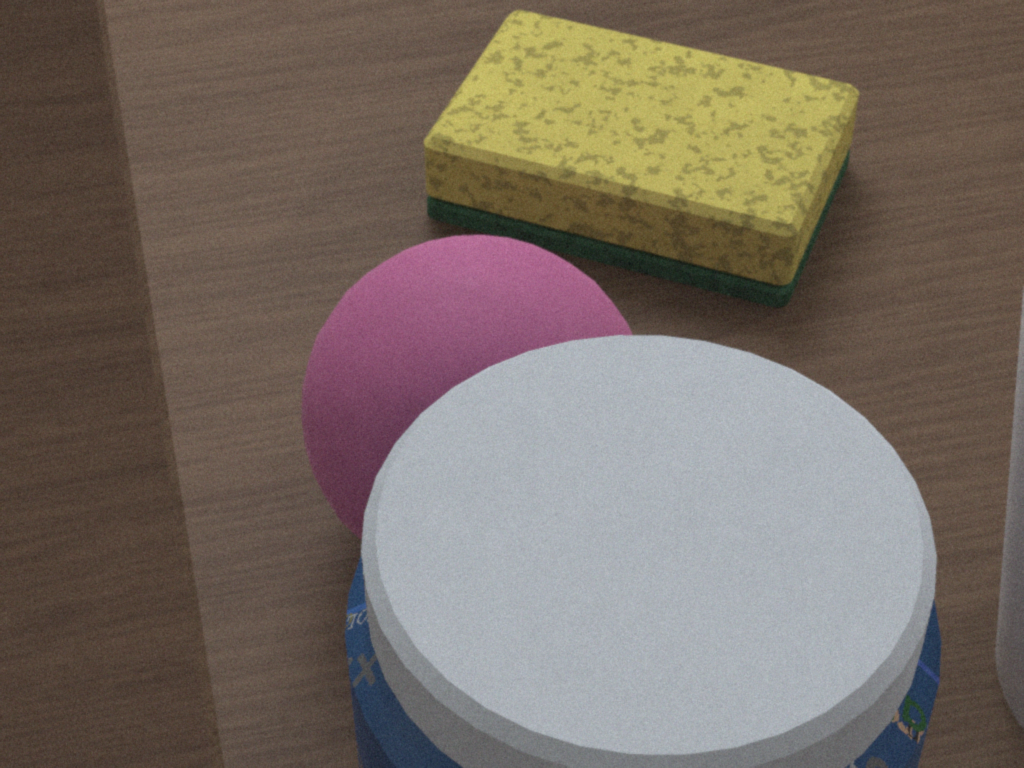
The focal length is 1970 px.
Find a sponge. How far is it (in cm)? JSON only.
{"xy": [643, 156], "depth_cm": 44.6}
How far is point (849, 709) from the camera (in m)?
0.242
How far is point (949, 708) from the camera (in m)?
0.369
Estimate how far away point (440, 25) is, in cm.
52.3
